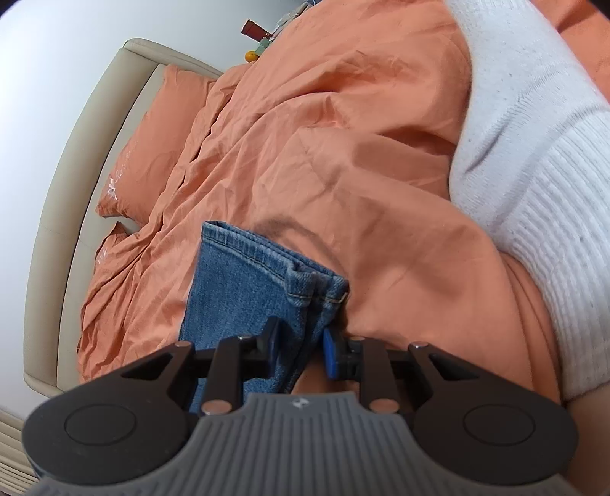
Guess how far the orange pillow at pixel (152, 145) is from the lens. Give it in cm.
85.8
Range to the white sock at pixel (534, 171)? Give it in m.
0.073
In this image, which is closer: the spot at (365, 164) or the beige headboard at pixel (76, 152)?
spot at (365, 164)
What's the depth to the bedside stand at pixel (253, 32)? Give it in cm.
104.4
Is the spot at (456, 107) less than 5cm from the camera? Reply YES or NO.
NO
